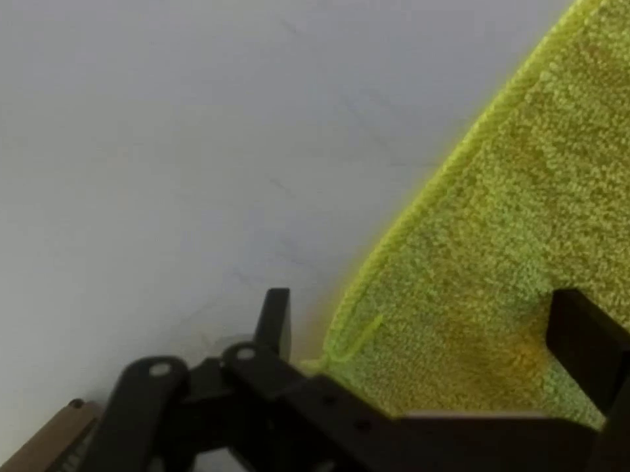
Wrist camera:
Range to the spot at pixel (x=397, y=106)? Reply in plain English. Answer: I'd estimate 0.148 m.
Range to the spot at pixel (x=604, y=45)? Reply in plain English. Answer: I'd estimate 0.130 m.
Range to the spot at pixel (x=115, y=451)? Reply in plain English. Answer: I'd estimate 0.085 m.
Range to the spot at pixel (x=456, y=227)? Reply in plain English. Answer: I'd estimate 0.155 m.
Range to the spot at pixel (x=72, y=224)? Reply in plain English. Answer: I'd estimate 0.183 m.
